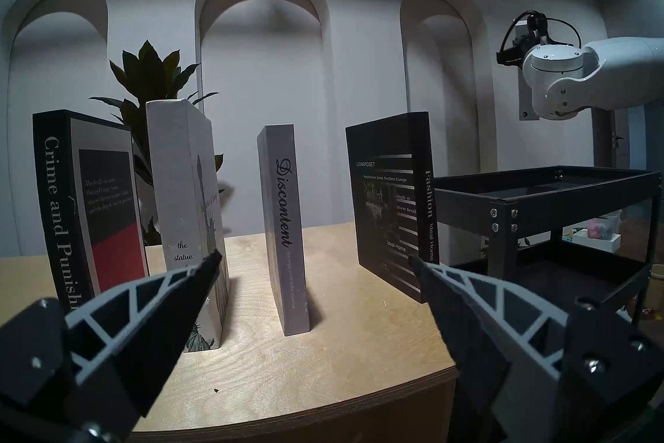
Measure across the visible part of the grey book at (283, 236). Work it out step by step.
Actual span: about 23.8 cm
Edges: (274, 125), (291, 334)
Span in pixels = sqrt((291 - 274)^2 + (334 - 125)^2) = 210 px
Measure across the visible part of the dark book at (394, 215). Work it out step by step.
Actual span: about 24.6 cm
Edges: (386, 118), (401, 290)
Span in pixels = sqrt((401 - 386)^2 + (290 - 118)^2) = 173 px
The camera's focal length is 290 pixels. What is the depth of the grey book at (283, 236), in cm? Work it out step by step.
Distance from the camera = focal length * actual span / span in pixels = 290 * 23.8 / 210 = 32.9 cm
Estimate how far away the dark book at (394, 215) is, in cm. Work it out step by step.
Distance from the camera = focal length * actual span / span in pixels = 290 * 24.6 / 173 = 41.2 cm
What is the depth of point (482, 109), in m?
2.172
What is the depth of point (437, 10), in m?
2.094
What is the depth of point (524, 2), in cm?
211.2
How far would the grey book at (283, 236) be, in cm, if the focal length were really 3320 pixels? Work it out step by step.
Distance from the camera = focal length * actual span / span in pixels = 3320 * 23.8 / 210 = 376.3 cm
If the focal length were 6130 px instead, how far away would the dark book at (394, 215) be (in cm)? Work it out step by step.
Distance from the camera = focal length * actual span / span in pixels = 6130 * 24.6 / 173 = 871.7 cm
